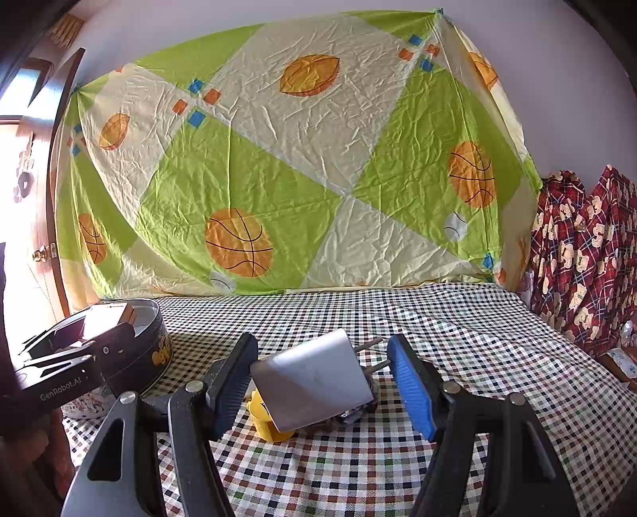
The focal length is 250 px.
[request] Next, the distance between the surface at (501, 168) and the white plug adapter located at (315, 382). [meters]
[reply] 0.655 m
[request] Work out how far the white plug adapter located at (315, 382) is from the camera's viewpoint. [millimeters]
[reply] 97 mm
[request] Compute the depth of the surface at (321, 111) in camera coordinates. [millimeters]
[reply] 433 mm
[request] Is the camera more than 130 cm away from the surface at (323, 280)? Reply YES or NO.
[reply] NO
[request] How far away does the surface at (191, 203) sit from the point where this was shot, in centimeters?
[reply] 47.7 cm
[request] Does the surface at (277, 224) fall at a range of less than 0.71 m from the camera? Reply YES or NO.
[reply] YES
